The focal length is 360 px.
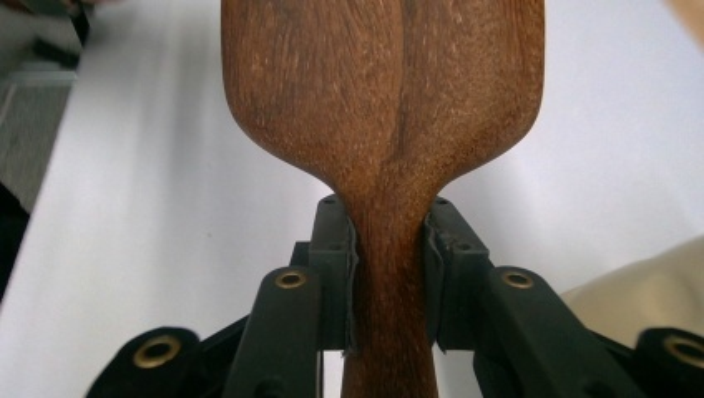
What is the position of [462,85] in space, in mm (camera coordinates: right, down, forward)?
(20, -20, 64)

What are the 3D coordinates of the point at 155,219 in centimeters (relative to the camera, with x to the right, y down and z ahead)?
(-11.3, 1.2, 20.7)

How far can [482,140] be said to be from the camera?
0.067m

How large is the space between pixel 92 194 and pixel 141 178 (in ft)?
0.093

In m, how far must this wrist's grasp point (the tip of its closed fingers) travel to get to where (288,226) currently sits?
0.108

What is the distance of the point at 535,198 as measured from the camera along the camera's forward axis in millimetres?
227

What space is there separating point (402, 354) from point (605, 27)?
14.32 inches

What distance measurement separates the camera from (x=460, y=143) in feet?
0.219

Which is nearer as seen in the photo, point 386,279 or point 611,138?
point 386,279

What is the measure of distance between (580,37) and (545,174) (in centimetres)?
15.5

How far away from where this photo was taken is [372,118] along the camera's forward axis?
0.066 metres

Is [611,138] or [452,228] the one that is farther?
[611,138]

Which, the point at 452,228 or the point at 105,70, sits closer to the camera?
the point at 452,228

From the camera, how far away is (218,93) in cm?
25.2

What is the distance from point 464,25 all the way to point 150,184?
0.210 m

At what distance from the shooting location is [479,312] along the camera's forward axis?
2.68 inches

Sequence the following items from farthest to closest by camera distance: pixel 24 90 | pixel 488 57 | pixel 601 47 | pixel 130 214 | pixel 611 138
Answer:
pixel 24 90 → pixel 601 47 → pixel 611 138 → pixel 130 214 → pixel 488 57

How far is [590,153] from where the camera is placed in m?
0.247

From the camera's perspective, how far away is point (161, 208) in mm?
210

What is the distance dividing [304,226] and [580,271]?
0.161m

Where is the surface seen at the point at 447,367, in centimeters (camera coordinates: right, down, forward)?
(4.8, 8.4, 17.9)

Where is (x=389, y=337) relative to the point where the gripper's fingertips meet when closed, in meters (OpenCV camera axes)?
(-0.001, 0.023, -0.036)

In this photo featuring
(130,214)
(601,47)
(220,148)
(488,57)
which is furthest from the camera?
(601,47)

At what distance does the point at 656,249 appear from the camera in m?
0.216

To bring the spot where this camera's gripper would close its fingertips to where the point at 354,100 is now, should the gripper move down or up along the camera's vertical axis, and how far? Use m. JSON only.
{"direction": "up", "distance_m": 0.024}

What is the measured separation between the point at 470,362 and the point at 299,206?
0.125 m

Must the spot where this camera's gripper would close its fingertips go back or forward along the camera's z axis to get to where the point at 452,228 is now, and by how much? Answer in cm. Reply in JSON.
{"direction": "back", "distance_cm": 3.2}
